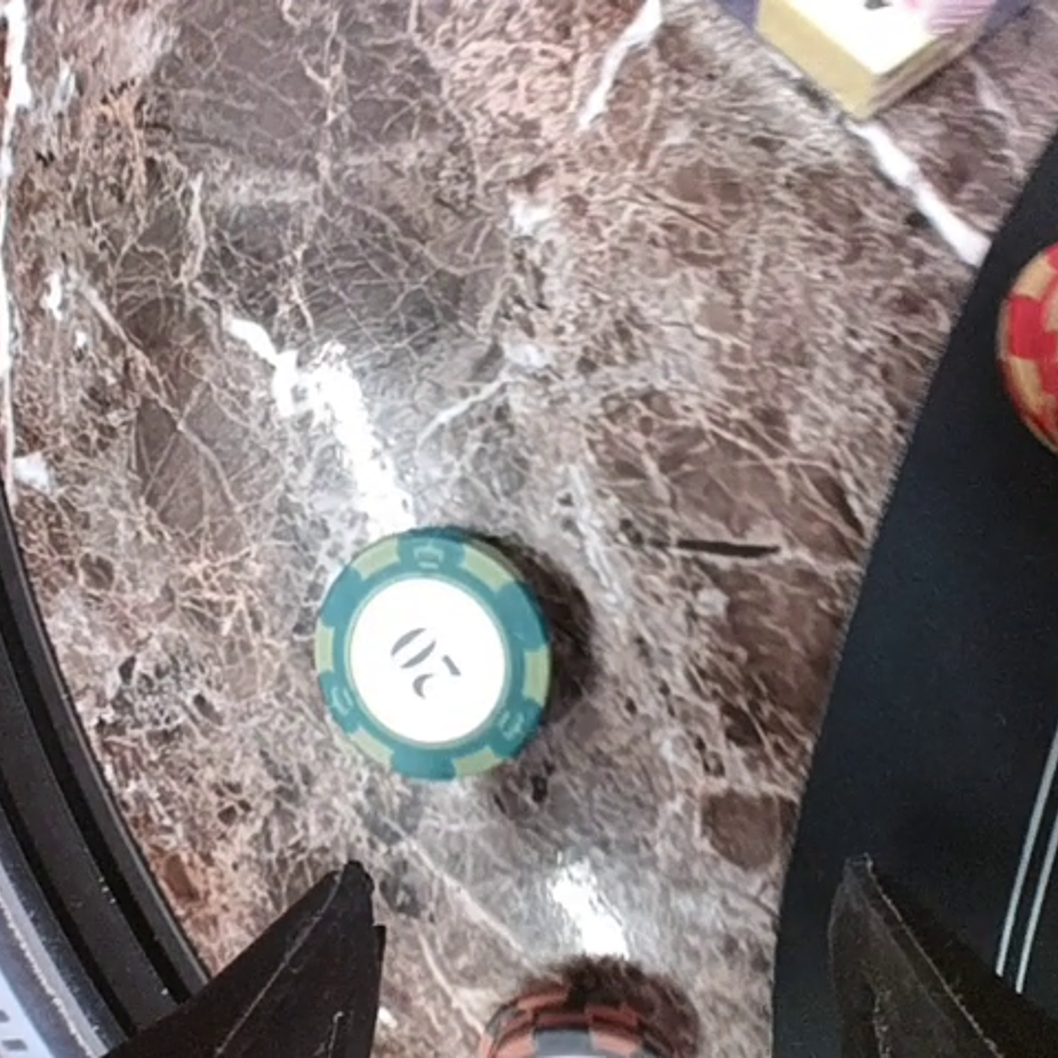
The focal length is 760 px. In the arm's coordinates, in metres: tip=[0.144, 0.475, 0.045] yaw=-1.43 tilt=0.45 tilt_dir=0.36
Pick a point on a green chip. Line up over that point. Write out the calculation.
Green chip: at (430, 633)
Spot straight below the gripper: (625, 826)
Error right in the image: about -0.029 m
Error up in the image: about 0.036 m
Image right, in the arm's axes = (cos(yaw), sin(yaw)) = (cos(-1.43), sin(-1.43)) = (0.140, -0.990)
Image up, in the arm's axes = (-sin(yaw), cos(yaw)) = (0.990, 0.140)
Move = error right * image right + error up * image up = -0.029 * (0.140, -0.990) + 0.036 * (0.990, 0.140) = (0.032, 0.034) m
Target = tip + move = (0.144, 0.475) + (0.032, 0.034) = (0.176, 0.509) m
Distance to move = sqrt(0.032^2 + 0.034^2) = 0.047 m
Lined up before moving (within 0.02 m)? 0.047 >= 0.02, so no
